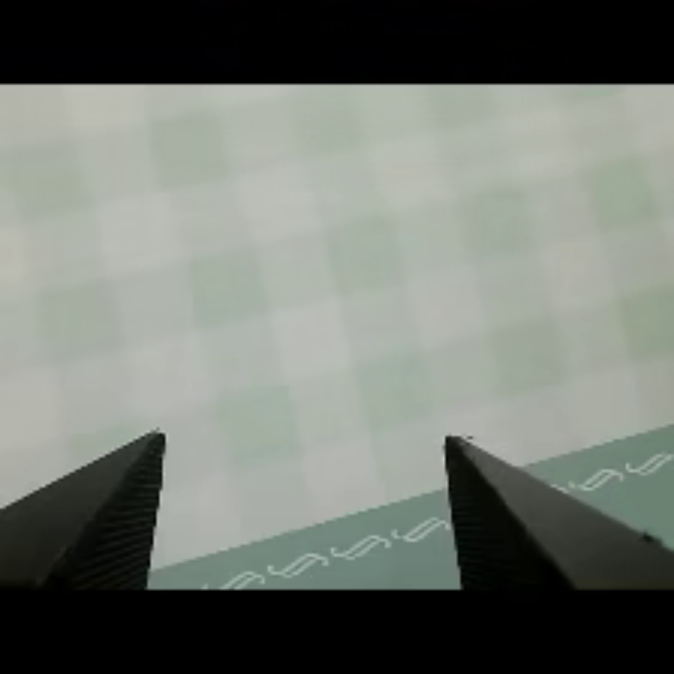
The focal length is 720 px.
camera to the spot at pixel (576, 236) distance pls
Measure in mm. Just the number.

404

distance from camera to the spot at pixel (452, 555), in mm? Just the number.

388

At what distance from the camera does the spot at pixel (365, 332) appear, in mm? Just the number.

387

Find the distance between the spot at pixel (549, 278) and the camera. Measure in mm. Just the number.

401

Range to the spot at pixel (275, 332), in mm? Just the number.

381

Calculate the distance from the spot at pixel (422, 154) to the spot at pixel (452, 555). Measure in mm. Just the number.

218

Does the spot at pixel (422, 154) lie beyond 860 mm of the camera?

nope

